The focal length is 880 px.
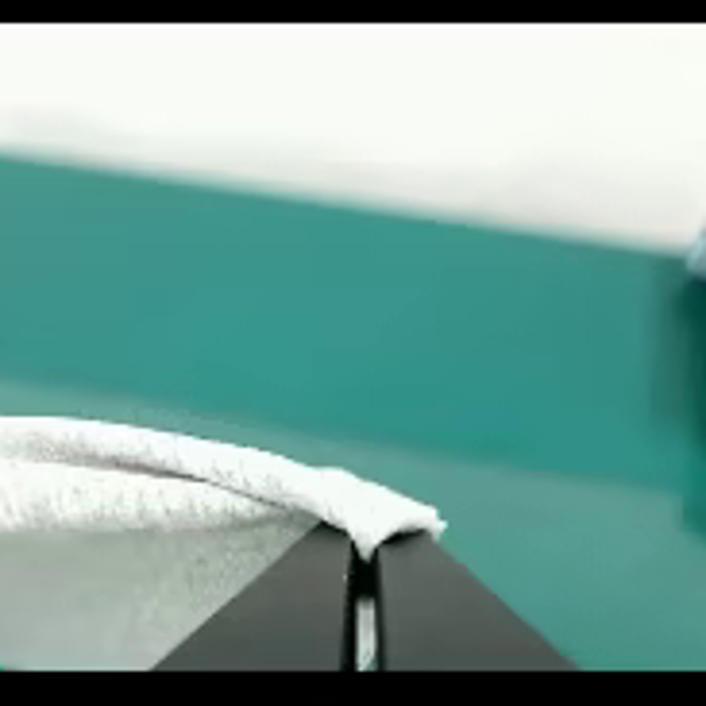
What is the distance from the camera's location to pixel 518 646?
4.20 inches

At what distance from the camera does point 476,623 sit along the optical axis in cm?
11.3

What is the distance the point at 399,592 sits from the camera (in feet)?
0.410

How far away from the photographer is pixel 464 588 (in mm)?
125

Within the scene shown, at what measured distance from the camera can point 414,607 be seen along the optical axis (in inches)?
4.67

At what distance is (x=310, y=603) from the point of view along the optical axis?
12.0 centimetres

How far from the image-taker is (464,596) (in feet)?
0.399

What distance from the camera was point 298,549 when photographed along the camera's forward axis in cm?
14.0

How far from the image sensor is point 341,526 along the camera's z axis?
5.88 inches
